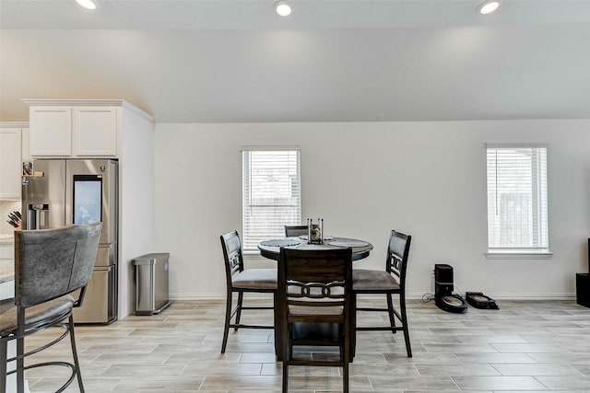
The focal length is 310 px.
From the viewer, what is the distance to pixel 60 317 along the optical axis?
1.64 m

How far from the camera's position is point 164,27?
299 cm

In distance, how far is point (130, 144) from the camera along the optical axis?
141 inches

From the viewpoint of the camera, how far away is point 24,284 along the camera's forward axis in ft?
4.37

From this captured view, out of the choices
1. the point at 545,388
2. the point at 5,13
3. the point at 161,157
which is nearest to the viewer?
the point at 545,388

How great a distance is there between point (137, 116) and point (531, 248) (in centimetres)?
536

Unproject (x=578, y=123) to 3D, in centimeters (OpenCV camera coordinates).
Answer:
(375, -96, 407)

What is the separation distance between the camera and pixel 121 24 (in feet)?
9.66

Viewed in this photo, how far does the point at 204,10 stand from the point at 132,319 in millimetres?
3255

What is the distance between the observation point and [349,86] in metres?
3.60

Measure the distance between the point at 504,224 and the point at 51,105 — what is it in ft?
18.7

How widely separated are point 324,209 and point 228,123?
68.6 inches

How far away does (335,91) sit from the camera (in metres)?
3.67

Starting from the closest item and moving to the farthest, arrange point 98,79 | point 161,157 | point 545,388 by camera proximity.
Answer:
point 545,388, point 98,79, point 161,157

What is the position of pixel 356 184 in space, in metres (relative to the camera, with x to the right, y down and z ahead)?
(0.83, -0.16, 4.15)

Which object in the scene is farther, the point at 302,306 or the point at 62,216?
the point at 62,216

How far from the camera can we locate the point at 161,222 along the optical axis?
416 cm

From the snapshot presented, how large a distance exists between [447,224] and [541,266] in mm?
1343

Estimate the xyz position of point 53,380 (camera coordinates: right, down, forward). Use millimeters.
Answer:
(-1768, 1352, 2256)

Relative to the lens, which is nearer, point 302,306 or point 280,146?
point 302,306

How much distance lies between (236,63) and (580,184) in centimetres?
464

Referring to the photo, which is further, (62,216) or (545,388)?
(62,216)

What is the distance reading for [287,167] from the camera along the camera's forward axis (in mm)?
4203
